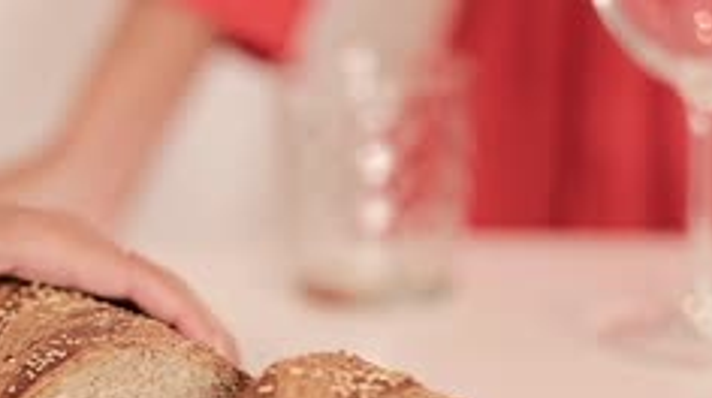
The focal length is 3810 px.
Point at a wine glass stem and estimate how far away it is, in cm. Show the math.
Location: (704, 221)
Edge pixels: (701, 104), (707, 339)
Apparent span = √((707 - 701)² + (339 - 104)²) = 235 px
True span ≈ 11.0 cm
Distance = focal length · true span / apparent span = 3810 · 11.0 / 235 = 178.3 cm
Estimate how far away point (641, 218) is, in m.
2.249
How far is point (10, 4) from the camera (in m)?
2.497
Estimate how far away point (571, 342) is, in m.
1.806
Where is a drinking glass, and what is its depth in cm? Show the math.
Location: (375, 173)
Edge pixels: (369, 300), (381, 52)
Apparent span = √((381 - 369)² + (300 - 52)²) = 248 px
True span ≈ 13.0 cm
Distance = focal length · true span / apparent span = 3810 · 13.0 / 248 = 199.7 cm
